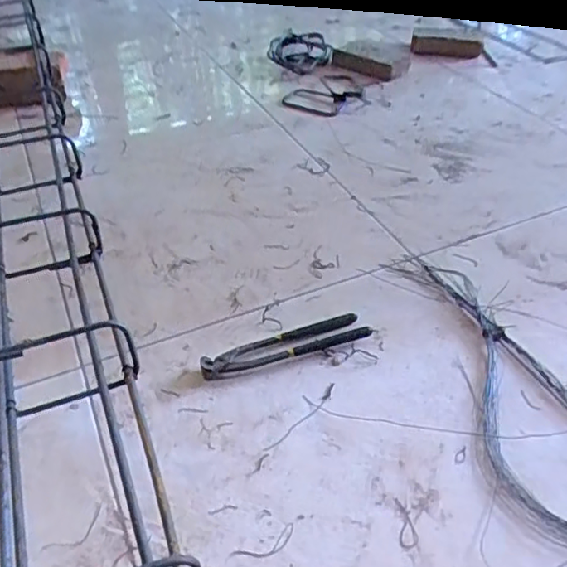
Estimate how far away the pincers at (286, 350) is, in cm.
75.6
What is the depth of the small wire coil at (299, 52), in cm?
120.6
